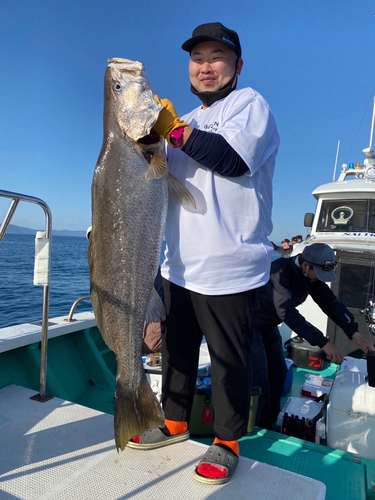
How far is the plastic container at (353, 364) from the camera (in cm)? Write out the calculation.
Edges: (341, 364), (366, 368)
Actual span ≈ 28.5 cm
Span in pixels = √((366 − 341)² + (368 − 364)²) = 25 px
Focal length ≈ 350 px
Distance = focal length × actual span ÷ span in pixels = 350 × 28.5 ÷ 25 = 399.0 cm
